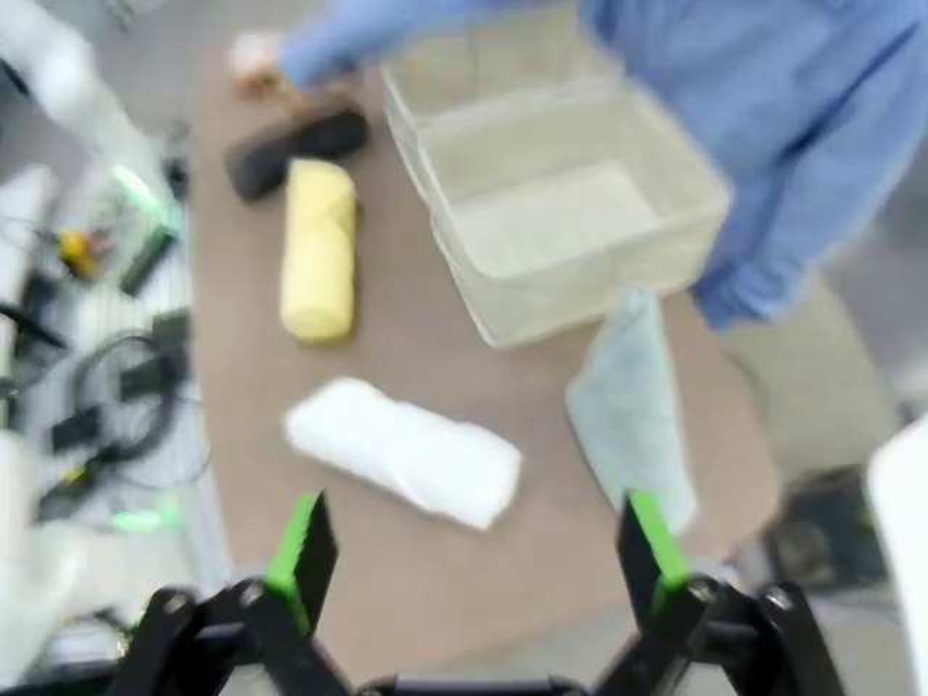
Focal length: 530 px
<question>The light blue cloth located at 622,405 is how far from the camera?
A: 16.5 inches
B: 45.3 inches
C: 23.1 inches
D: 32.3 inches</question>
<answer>A</answer>
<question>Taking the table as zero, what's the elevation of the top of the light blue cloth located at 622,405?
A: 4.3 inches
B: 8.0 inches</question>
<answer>B</answer>
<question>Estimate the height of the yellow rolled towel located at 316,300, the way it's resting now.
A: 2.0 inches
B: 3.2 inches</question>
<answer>B</answer>
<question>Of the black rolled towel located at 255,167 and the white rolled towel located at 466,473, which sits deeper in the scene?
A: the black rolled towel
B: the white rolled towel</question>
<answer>A</answer>
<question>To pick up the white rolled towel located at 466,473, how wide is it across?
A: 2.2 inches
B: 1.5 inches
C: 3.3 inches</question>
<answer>C</answer>
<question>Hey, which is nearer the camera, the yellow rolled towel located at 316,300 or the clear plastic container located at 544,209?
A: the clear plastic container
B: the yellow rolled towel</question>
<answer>B</answer>
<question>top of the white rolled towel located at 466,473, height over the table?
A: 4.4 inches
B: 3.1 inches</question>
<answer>B</answer>
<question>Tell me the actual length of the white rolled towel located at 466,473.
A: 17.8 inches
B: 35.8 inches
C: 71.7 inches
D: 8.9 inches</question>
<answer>D</answer>
